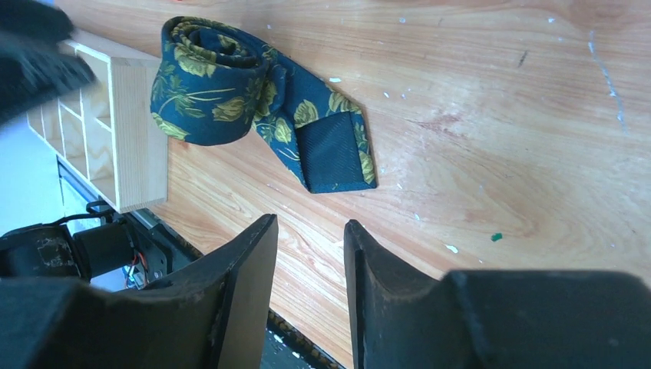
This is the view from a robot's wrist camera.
Horizontal direction for moving the fabric seen at [231, 86] to the wooden box seen at [96, 124]? (left/right)
Answer:
Left.
If the robot picked up the wooden box seen at [96, 124] and carried it to the fabric seen at [231, 86], would that object end up farther from the camera or closer to it than where it started?
Answer:
Closer.
